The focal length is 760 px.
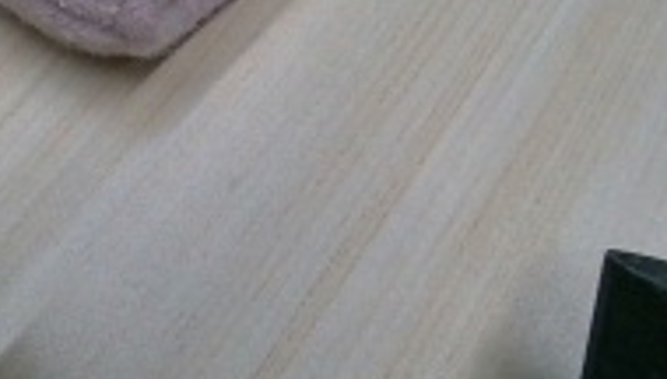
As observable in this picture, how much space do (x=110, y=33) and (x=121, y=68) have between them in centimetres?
1.2

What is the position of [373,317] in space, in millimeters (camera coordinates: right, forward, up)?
(5, 110, -18)

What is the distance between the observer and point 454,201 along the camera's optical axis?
0.402 feet

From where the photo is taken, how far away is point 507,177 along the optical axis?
0.126m

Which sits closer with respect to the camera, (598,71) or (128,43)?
(128,43)

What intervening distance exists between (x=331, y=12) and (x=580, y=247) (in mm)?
58

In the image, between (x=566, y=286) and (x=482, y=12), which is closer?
(x=566, y=286)

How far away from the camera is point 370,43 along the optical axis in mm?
137

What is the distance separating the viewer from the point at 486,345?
0.362 feet

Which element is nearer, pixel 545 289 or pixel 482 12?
pixel 545 289

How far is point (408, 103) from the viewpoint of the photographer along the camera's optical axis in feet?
0.432

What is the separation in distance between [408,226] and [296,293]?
0.021 meters

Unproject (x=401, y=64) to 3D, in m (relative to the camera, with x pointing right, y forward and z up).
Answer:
(0.011, 0.136, 0.021)

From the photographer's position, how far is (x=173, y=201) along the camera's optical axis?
0.116m

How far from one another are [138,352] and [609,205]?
0.076 m

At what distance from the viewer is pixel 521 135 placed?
13.1cm

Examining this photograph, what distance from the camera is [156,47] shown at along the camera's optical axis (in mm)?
120

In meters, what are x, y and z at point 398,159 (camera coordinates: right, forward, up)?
(0.010, 0.125, 0.005)

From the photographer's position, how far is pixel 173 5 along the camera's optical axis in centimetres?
12.1

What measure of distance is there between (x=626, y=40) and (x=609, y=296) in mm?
70

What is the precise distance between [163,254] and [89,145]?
2.3 cm
